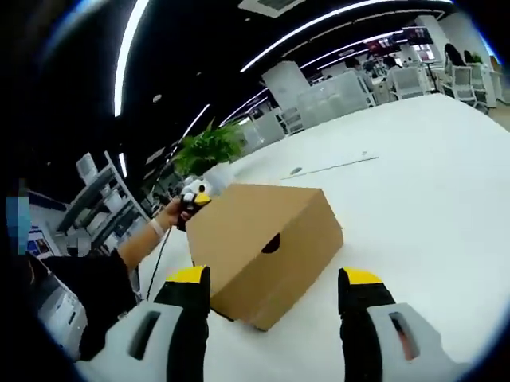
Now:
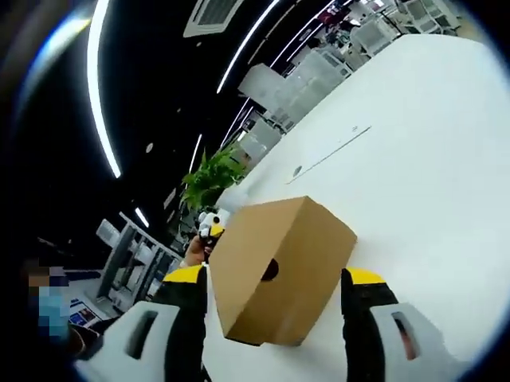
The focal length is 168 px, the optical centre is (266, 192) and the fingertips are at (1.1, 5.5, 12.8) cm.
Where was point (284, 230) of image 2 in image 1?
[295, 210]
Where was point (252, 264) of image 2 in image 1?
[251, 235]
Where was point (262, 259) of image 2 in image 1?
[265, 232]
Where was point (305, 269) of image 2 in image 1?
[299, 254]
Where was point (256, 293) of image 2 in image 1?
[252, 263]
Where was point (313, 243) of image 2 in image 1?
[313, 232]
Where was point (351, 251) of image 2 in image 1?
[335, 252]
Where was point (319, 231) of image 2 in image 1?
[320, 223]
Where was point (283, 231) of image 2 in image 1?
[293, 211]
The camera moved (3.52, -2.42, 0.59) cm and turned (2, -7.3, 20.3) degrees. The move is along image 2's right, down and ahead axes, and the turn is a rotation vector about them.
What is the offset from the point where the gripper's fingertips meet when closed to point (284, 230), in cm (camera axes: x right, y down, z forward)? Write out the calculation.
In image 1: (295, 210)
Lens distortion: small
With the camera's turn undone = (295, 210) rotated by (-2, 7.3, -20.3) degrees = (323, 201)
Shift in x = 323 − 284 = 39 px
Pixels from centre = 323 − 266 = 57 px
Depth = (focal length × move right − pixels from centre × move ahead) ÷ shift = (168 × 3.52 − 57 × 0.59) ÷ 39 = (591.36 − 33.63) ÷ 39 = 557.73 ÷ 39 = 14.3 cm
Right of the camera = (x − centre x) × depth ÷ focal length = (284 − 266) × 14.3 ÷ 168 = 1.5 cm
Down from the camera = (y − centre y) × depth ÷ focal length = (230 − 192) × 14.3 ÷ 168 = 3.2 cm
Offset = (right, down, depth) − fingertips = (1.5, 3.2, 14.3) − (1.1, 5.5, 12.8) = (0.4, -2.3, 1.5) cm
Between the fingers? no
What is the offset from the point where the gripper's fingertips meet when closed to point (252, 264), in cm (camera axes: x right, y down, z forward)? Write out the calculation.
In image 1: (251, 235)
Lens distortion: small
With the camera's turn undone = (251, 235) rotated by (-2, 7.3, -20.3) degrees = (289, 240)
Shift in x = 289 − 252 = 37 px
Pixels from centre = 289 − 266 = 23 px
Depth = (focal length × move right − pixels from centre × move ahead) ÷ shift = (168 × 3.52 − 23 × 0.59) ÷ 37 = (591.36 − 13.57) ÷ 37 = 577.79 ÷ 37 = 15.6 cm
Right of the camera ≈ -1.4 cm
Down from the camera ≈ 7.2 cm
Offset = (right, down, depth) − fingertips = (-1.4, 7.2, 15.6) − (1.1, 5.5, 12.8) = (-2.5, 1.7, 2.8) cm
Between the fingers? no
